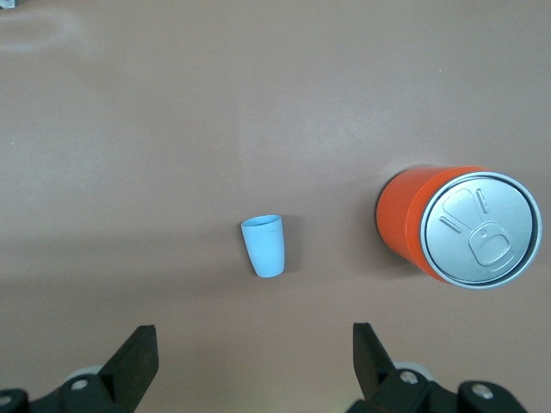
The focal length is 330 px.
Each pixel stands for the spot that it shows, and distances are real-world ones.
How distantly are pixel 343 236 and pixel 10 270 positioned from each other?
70.6 centimetres

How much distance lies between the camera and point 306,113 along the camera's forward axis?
639 mm

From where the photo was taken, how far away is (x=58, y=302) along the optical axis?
0.707 m

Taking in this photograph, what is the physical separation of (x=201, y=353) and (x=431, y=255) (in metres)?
0.511

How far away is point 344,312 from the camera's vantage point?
2.245 ft

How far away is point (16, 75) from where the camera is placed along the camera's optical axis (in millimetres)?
654

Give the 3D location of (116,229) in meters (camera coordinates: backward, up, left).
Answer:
(-0.683, -0.044, 0.332)

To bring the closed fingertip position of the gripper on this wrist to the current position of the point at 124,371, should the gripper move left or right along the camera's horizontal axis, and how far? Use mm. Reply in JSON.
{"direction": "left", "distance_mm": 44}

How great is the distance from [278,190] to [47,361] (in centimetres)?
63.1

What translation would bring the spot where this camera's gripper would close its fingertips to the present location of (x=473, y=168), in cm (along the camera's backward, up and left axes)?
(-29.8, 11.5, -28.5)

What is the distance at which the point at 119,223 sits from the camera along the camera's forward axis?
26.82 inches

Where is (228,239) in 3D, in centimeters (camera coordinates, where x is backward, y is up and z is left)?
(-67.7, -6.4, 10.0)

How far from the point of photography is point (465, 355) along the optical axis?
26.91 inches

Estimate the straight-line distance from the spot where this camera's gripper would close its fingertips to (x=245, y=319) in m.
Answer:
0.562

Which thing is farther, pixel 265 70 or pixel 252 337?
pixel 252 337

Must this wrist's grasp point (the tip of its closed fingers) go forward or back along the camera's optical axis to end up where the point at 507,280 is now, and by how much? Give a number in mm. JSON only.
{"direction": "forward", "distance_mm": 305}

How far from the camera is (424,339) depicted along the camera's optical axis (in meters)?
0.683

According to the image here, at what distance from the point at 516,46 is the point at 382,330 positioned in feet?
1.968

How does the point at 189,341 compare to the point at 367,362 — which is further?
the point at 189,341

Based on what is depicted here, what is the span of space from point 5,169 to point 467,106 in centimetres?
92.6

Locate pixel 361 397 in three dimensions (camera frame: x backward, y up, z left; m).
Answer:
(-0.704, -0.405, -0.178)

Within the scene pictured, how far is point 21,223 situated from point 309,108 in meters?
0.639

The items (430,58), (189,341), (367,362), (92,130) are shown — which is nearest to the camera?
(367,362)

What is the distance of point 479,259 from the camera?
0.466 meters

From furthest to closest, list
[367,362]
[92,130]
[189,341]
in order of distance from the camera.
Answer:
1. [189,341]
2. [92,130]
3. [367,362]

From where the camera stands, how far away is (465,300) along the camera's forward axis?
2.196 ft

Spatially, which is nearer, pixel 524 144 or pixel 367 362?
pixel 367 362
